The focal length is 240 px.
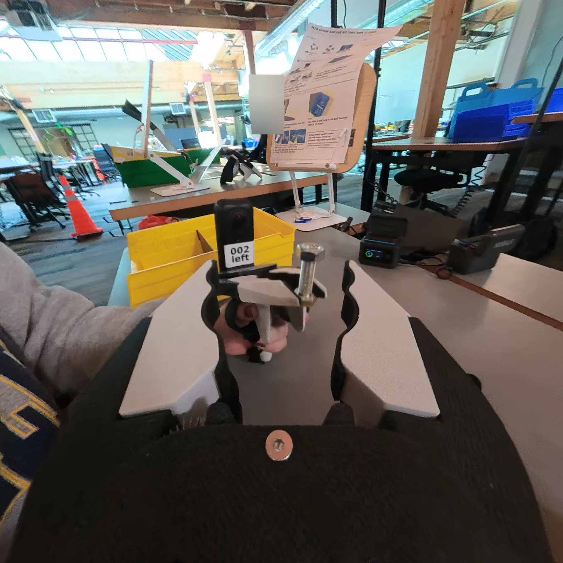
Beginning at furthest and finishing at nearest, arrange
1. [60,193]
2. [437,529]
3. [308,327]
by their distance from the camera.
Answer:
[60,193] > [308,327] > [437,529]

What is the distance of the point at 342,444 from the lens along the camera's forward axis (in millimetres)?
50

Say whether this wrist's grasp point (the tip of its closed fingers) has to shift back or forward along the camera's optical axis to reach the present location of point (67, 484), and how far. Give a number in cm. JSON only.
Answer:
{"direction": "back", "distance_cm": 10.5}

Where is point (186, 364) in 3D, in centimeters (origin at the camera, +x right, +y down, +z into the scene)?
(-2.9, 2.5, 7.2)

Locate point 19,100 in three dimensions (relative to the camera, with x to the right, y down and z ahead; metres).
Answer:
(-5.181, -3.575, 4.671)

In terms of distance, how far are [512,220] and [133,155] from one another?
2.213m

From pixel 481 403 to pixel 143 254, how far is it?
1.871ft

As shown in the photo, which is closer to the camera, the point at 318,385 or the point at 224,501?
the point at 224,501

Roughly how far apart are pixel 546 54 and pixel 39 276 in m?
5.488

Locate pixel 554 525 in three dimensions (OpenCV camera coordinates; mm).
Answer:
(191, 171, 165)

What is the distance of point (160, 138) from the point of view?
1.914m

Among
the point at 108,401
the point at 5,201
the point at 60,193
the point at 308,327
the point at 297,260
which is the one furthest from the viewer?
the point at 5,201

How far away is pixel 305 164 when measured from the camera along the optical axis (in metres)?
0.674

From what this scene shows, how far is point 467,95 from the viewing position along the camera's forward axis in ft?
5.339

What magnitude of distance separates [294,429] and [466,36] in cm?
536.4

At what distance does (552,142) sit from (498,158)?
2725 millimetres

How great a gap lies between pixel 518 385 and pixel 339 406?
0.316 meters

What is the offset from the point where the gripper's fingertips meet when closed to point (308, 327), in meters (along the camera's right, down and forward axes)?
(0.041, 0.083, 0.203)

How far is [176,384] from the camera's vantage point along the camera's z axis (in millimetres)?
67

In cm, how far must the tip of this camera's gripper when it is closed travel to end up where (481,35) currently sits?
523.3

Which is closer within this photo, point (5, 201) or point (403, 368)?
point (403, 368)

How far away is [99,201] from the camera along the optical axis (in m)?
4.665

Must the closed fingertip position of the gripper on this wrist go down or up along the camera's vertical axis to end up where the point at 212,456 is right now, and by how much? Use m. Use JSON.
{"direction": "down", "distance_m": 0.049}

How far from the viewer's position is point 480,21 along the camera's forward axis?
3.157 metres

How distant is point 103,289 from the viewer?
1882 mm

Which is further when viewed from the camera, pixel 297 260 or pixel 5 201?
pixel 5 201

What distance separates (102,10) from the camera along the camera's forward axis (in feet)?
13.020
